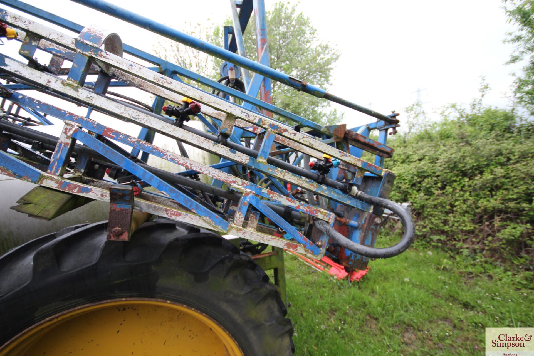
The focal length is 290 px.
Prompt: How far is the metal bracket at (120, 212) from where the picture was taken? Tell me briefly.
Response: Close to 996 mm.

Prompt: Which has the lower depth value, the black rubber hose at (374, 250) or the blue tubular bar at (150, 178)? Tell me briefly.
Response: The blue tubular bar is nearer.

Prompt: the depth at the surface at (180, 250)? Tell me briefly.
Response: Maybe 1069 mm.

Prompt: From where the camera is, is the black spray pipe at (269, 160) the more distant one compared to the surface at (27, 296)?
Response: yep

Prompt: Judging from the image, how far is the metal bracket at (120, 212) from the green mossy panel at (48, 203)? Tell me briefly.
Response: Roughly 226 mm in a straight line.

Prompt: how far away is the green mossy panel from the camera in this shot
Tell me briefly.
Response: About 967 mm from the camera.

Prompt: How far away does the surface at (116, 229) sit from the point where this was shot? Tell me briefly.
Response: Its depth is about 982 mm.

